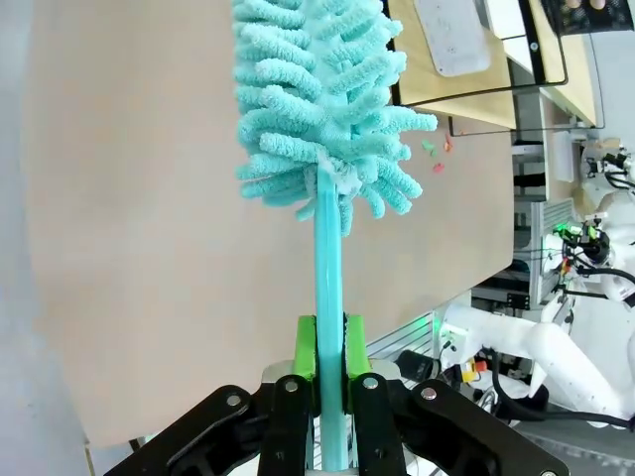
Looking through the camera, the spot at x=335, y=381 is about 5.0 inches away.
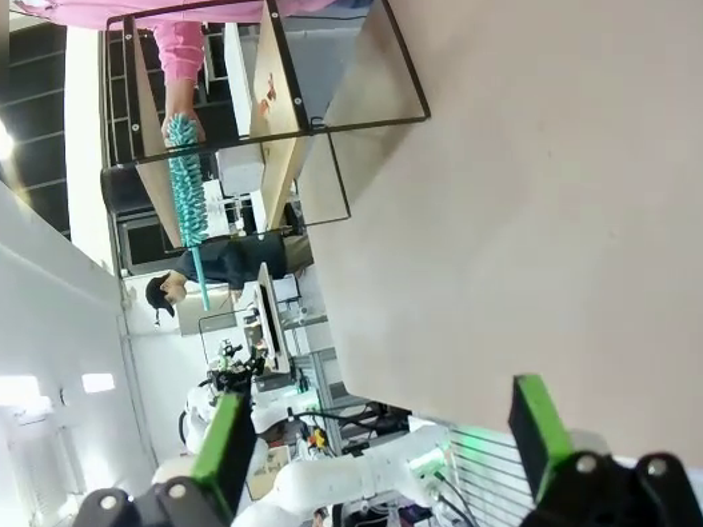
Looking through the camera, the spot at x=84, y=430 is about 132.0 inches away.
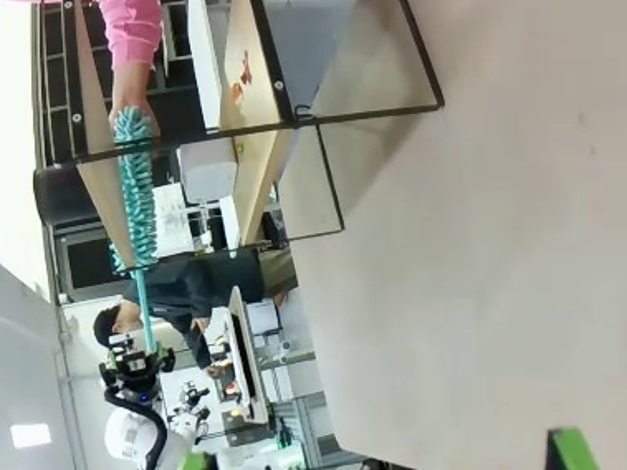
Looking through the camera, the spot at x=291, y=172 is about 46.5 inches away.
